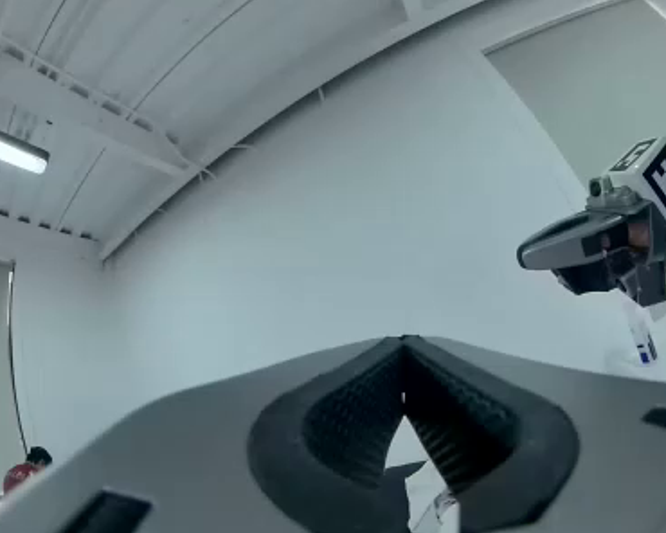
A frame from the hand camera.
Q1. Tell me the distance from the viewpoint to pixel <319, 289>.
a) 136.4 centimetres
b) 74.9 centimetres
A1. a) 136.4 centimetres

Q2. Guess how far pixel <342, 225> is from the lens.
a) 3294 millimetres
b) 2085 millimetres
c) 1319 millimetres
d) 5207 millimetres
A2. c) 1319 millimetres

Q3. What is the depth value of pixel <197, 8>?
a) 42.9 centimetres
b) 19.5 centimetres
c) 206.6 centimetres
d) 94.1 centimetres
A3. d) 94.1 centimetres

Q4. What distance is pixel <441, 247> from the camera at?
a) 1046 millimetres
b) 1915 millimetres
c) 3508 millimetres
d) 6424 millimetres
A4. a) 1046 millimetres

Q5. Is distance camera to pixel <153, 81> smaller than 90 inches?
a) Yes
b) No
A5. a) Yes

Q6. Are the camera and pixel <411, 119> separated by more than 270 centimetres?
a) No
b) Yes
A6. a) No

